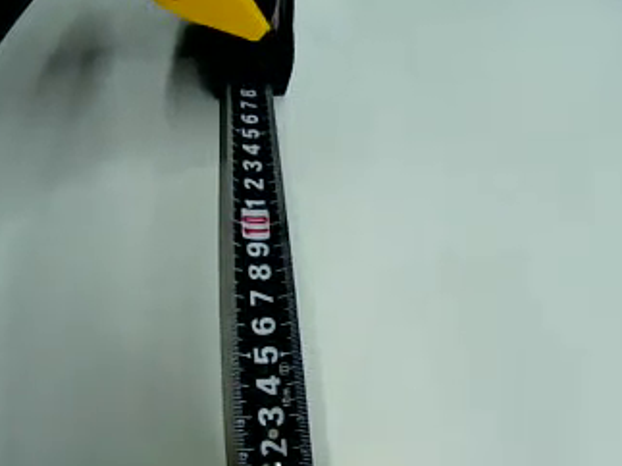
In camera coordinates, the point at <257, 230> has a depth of 14.6cm.
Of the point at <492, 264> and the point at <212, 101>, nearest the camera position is the point at <492, 264>.
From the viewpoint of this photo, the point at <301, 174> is 18.1cm away.
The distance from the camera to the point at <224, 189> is 16.5cm.
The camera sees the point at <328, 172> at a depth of 18.3cm.
